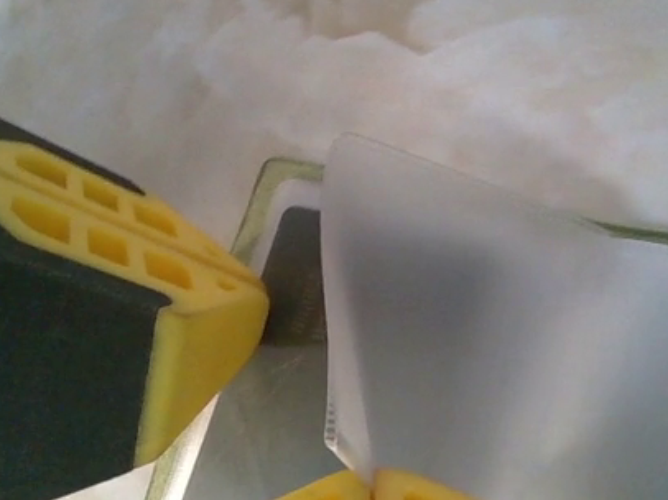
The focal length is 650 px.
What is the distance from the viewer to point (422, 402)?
13.2 cm

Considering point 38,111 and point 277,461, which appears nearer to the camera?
point 277,461

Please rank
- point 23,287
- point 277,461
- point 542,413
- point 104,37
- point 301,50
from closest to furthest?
point 23,287, point 542,413, point 277,461, point 301,50, point 104,37

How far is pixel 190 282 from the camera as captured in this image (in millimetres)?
124

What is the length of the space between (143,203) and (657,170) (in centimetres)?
10.6

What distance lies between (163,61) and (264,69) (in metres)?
0.038

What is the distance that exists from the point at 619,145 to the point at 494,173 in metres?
0.026

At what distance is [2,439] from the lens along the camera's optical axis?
0.106 metres

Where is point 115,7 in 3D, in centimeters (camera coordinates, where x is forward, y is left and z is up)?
(21.4, 7.1, 7.9)

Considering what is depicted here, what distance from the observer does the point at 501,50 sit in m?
0.146

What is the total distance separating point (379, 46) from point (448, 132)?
32mm

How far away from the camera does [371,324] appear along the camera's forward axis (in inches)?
5.62

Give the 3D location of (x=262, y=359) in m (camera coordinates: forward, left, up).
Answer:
(0.155, 0.017, -0.026)

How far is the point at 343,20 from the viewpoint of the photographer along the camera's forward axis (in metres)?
0.170

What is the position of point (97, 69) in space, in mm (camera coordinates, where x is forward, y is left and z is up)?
(210, 75, 57)

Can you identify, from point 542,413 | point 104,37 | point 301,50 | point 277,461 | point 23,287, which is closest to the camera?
point 23,287

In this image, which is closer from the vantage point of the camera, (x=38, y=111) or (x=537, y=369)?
(x=537, y=369)

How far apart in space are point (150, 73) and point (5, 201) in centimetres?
10.3

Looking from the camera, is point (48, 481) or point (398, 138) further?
point (398, 138)

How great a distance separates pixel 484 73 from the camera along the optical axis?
0.147 m

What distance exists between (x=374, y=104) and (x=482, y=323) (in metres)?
0.062

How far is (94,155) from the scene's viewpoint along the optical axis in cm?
20.1

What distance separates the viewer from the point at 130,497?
0.163 metres
